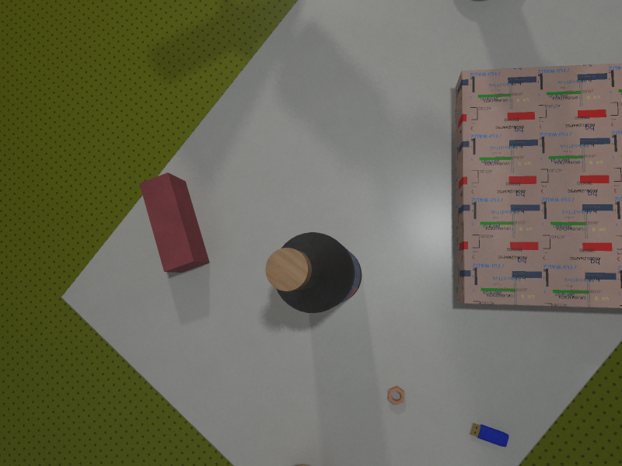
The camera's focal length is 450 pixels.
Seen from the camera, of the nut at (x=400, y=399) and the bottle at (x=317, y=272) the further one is the nut.
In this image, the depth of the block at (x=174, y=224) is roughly 23.3 inches.
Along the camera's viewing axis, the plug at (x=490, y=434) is 21.6 inches out.
